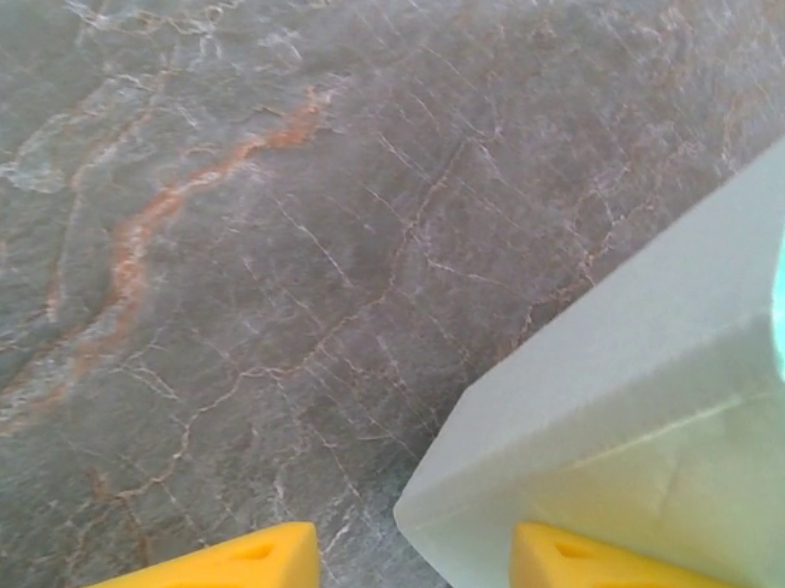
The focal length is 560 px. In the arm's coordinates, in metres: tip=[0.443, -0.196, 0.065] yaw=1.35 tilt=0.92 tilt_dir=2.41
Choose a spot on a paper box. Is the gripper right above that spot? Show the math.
Paper box: pixel (641, 425)
Going straight down, the gripper lands at: (303, 540)
Offset right in the picture: about 0.006 m
Offset up in the picture: about 0.015 m
Picture right, in the arm's axes = (cos(yaw), sin(yaw)) = (cos(1.35), sin(1.35)) = (0.219, 0.976)
Picture up, in the arm's axes = (-sin(yaw), cos(yaw)) = (-0.976, 0.219)
Move = offset right * picture right + offset up * picture up = 0.006 * (0.219, 0.976) + 0.015 * (-0.976, 0.219) = (-0.013, 0.009) m
Target = tip + move = (0.443, -0.196) + (-0.013, 0.009) = (0.430, -0.187) m
Distance to move = sqrt((-0.013)^2 + 0.009^2) = 0.016 m
Lined up (within 0.02 m)? 0.016 < 0.02, so yes
